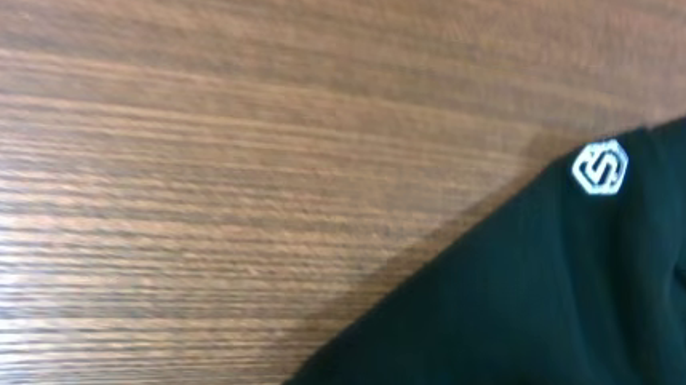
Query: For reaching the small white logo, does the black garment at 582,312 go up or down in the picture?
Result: Up
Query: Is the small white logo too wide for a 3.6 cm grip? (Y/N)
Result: N
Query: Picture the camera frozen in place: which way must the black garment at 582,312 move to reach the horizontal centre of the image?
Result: Left
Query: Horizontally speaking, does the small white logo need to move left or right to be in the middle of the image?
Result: Left
